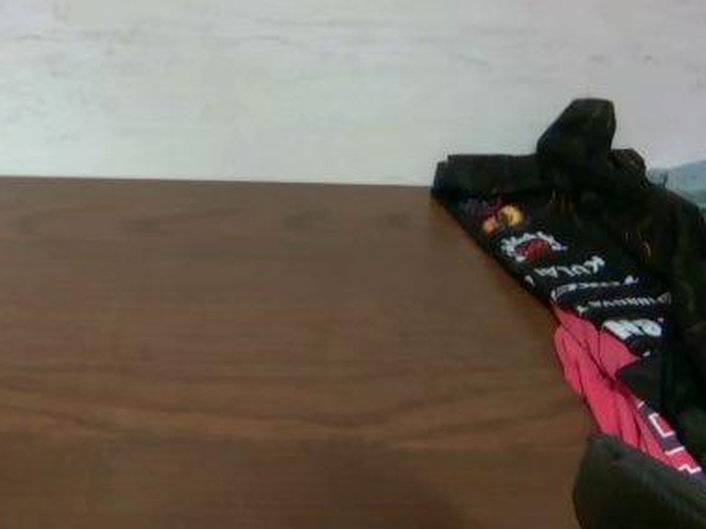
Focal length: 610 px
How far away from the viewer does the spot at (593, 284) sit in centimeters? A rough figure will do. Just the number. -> 44
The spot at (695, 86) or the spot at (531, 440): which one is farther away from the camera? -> spot at (695, 86)
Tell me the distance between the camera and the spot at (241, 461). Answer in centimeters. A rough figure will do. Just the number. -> 30
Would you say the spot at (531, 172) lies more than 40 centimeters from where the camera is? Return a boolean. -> True
